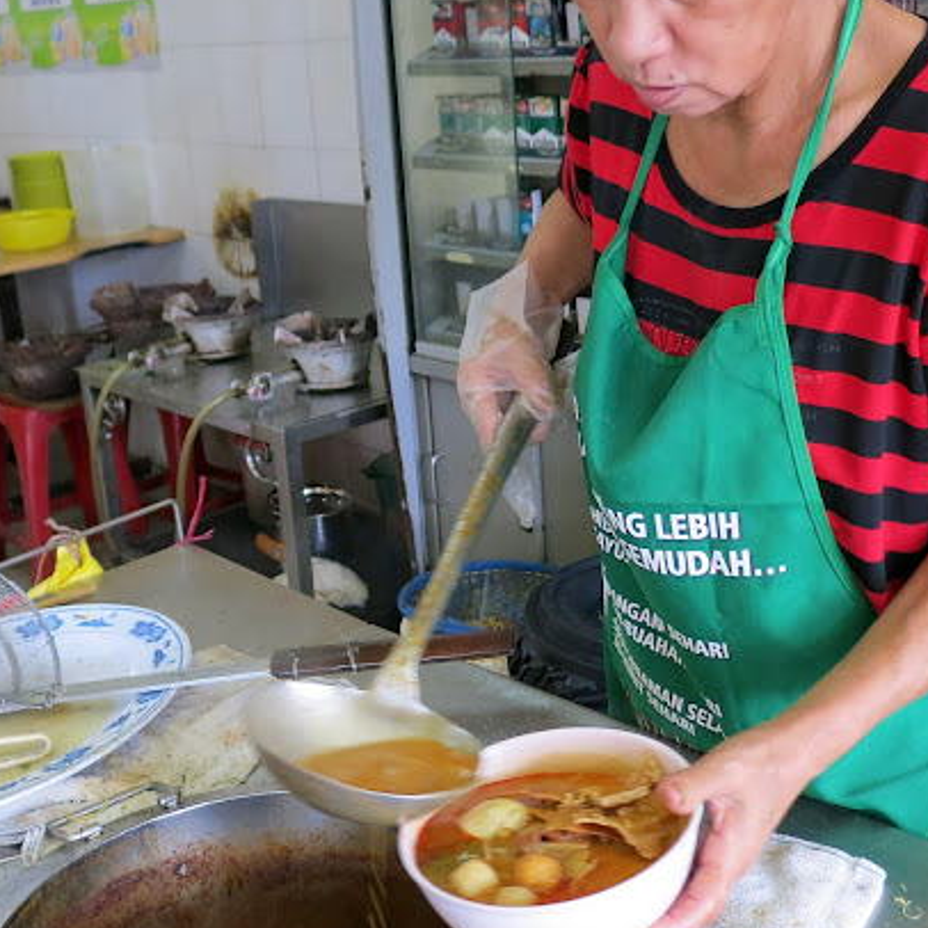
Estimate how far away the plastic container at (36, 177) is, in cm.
480.9
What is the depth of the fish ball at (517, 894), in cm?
84.4
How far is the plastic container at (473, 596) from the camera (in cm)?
303.9
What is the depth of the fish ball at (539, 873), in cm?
87.5
